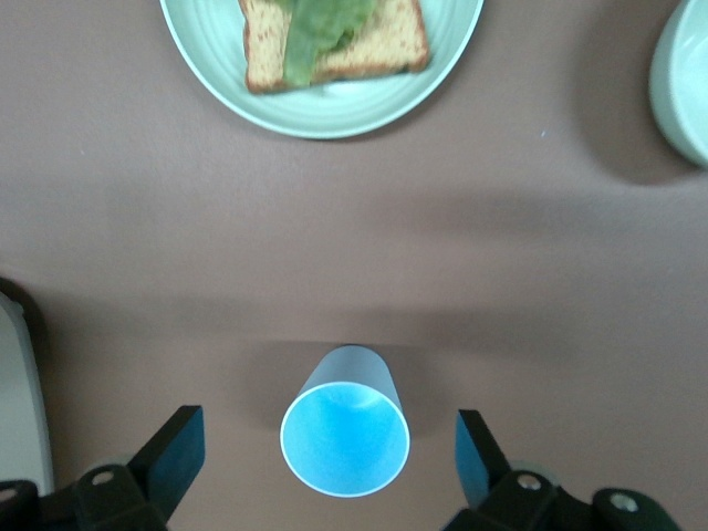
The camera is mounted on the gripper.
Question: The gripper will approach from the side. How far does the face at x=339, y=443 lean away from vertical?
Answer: roughly 5 deg

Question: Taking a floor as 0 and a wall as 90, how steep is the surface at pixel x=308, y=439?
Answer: roughly 86 deg

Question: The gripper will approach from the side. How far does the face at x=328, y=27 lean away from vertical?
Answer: roughly 77 deg

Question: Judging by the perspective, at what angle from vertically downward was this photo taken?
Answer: roughly 12 deg

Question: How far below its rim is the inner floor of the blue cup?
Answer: roughly 0.079 m

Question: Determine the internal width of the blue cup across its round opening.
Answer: roughly 0.073 m

